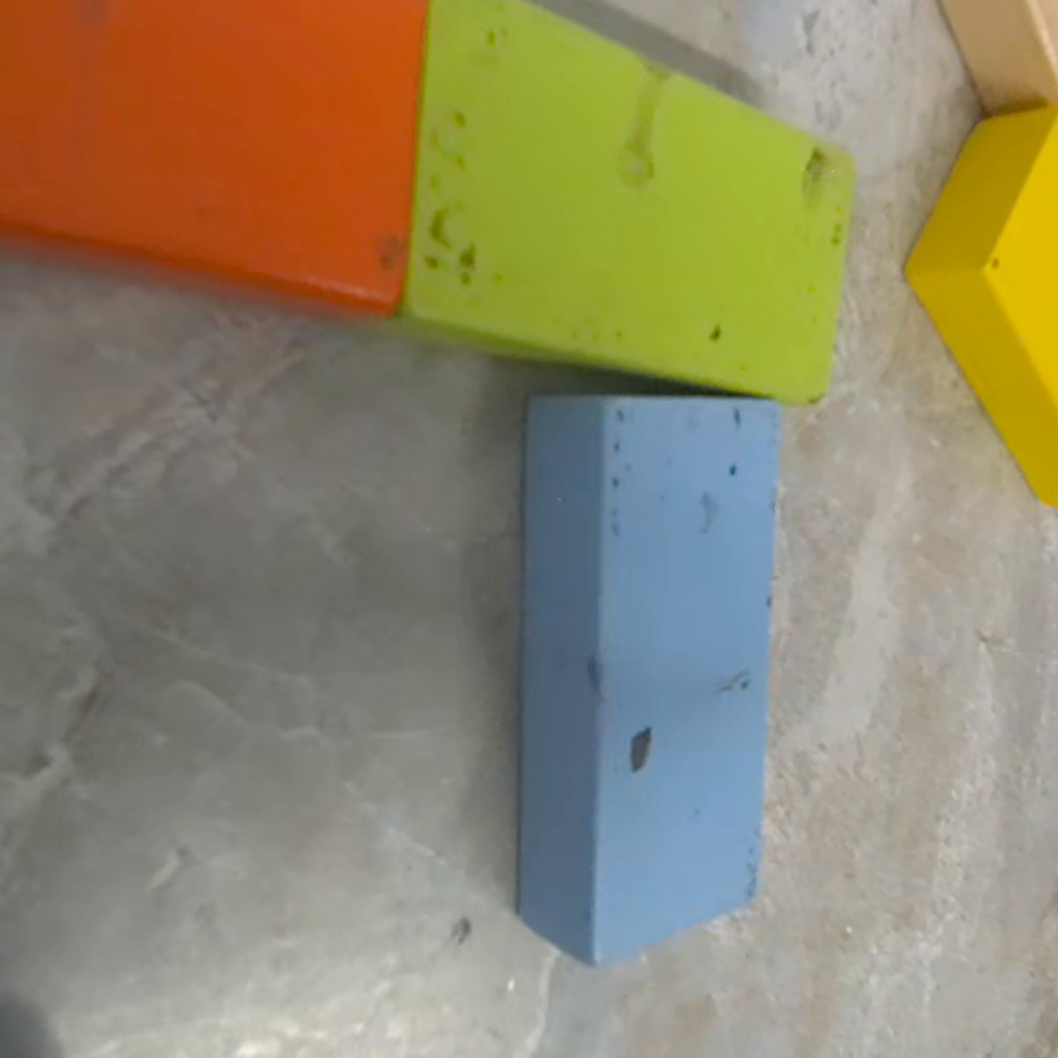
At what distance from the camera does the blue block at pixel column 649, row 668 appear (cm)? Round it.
12 centimetres
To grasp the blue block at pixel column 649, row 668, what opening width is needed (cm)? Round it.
3 centimetres
